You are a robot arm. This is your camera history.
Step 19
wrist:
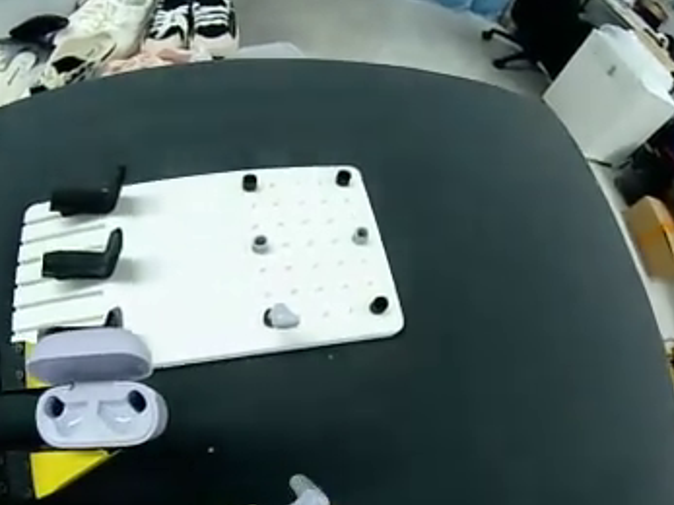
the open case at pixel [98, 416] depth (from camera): 4.6 in
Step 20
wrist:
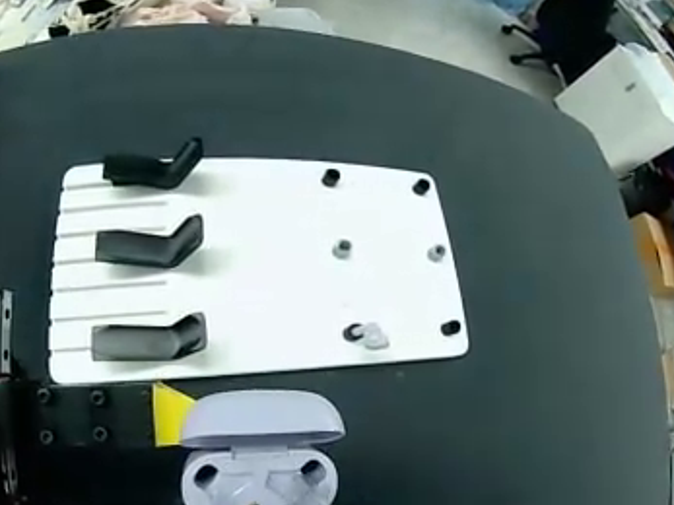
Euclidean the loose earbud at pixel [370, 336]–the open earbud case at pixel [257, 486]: 6.0 in
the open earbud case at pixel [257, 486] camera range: 3.8 in
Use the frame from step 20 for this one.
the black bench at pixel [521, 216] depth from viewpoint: 15.7 in
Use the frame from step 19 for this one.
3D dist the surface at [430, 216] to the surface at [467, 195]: 2.4 in
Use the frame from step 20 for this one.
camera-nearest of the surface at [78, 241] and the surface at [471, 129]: The surface at [78, 241]
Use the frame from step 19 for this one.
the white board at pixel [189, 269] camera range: 11.4 in
